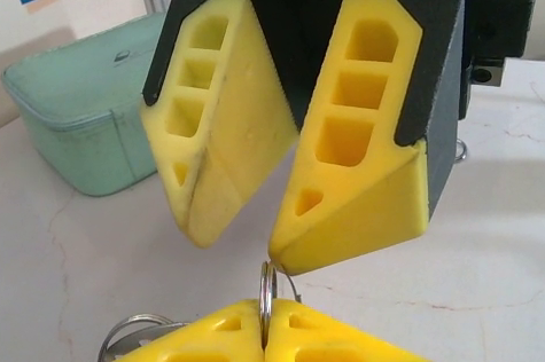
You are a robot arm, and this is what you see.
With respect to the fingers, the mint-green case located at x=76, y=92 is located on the left.
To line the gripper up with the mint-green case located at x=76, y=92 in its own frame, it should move 7.5 in to the left and 2.6 in down.
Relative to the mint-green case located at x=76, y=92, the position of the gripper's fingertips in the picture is lower.
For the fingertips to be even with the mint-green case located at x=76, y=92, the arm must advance 14.6 in.
